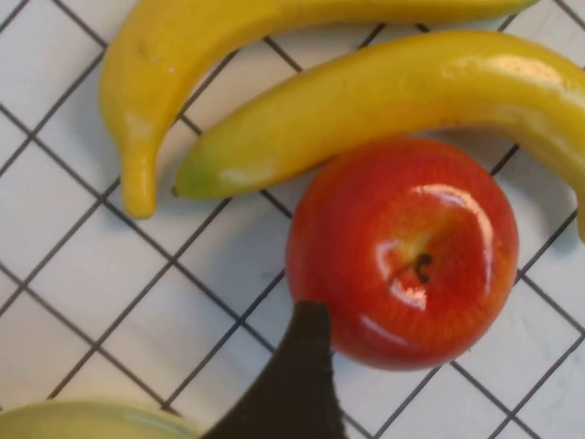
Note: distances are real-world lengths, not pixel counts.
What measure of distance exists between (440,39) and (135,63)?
11.1 centimetres

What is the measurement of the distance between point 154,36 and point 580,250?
0.639ft

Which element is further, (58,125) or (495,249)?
(58,125)

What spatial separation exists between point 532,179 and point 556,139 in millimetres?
35

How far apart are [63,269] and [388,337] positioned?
0.148 metres

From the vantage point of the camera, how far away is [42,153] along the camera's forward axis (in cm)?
23.4

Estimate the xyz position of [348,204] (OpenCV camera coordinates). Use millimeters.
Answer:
(17, -8, 158)

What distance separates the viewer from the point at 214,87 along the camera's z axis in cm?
23.5

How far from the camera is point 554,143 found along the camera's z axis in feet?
0.680

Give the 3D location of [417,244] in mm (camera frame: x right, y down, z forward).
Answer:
(36, 4, 156)

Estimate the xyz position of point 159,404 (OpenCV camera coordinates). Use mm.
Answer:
(-56, 74, 240)

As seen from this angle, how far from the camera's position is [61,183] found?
0.235 m

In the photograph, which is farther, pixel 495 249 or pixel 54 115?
pixel 54 115

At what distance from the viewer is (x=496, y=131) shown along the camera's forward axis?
0.212m

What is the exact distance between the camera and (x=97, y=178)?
9.24 inches

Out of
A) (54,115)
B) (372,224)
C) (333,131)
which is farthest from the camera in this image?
(54,115)

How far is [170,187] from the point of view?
235mm

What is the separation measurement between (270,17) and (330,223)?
0.289 feet

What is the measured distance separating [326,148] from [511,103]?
69mm

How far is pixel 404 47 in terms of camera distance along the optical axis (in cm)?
20.4

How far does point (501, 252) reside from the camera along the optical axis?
15.8cm

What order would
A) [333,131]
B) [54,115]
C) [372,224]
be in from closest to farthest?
1. [372,224]
2. [333,131]
3. [54,115]

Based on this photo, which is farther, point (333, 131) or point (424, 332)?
point (333, 131)
